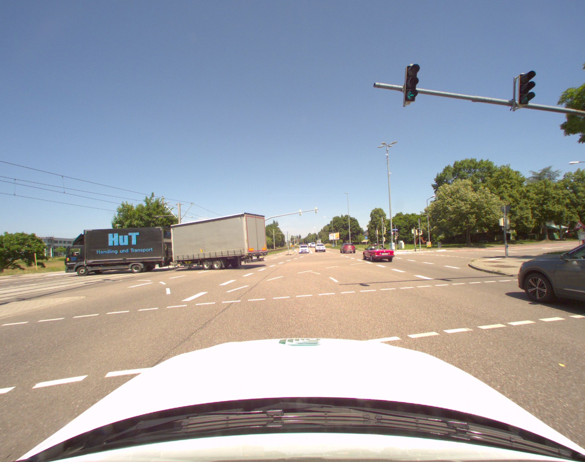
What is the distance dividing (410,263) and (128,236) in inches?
864

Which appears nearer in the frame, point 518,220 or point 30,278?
point 30,278

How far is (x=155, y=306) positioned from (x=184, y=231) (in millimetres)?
14063

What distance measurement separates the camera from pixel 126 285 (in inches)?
491

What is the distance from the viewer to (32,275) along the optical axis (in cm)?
2377

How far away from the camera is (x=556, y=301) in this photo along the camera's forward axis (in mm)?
5483

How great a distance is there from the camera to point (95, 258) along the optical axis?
823 inches

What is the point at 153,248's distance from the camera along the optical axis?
21.3 m

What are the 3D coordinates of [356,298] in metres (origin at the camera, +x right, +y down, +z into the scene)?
(1.74, 1.80, 6.83)

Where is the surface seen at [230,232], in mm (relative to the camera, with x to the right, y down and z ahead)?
(-4318, 127, 18041)

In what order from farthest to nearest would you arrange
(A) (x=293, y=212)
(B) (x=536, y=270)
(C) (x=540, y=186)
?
(C) (x=540, y=186), (A) (x=293, y=212), (B) (x=536, y=270)

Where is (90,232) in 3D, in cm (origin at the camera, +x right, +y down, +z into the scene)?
(-1639, 13, 2098)

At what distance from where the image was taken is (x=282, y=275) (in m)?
12.5

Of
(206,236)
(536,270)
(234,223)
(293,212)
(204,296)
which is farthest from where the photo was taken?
(293,212)

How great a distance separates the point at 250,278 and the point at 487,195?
45.9m

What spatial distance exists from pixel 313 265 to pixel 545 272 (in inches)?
517

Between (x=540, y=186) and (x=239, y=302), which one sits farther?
(x=540, y=186)

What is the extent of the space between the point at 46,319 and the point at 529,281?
11.9m

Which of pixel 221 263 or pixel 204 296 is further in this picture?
pixel 221 263

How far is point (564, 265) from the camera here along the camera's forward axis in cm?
537

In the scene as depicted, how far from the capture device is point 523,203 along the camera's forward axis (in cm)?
4577

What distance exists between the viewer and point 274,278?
1161 centimetres

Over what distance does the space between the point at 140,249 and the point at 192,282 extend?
12.4 meters
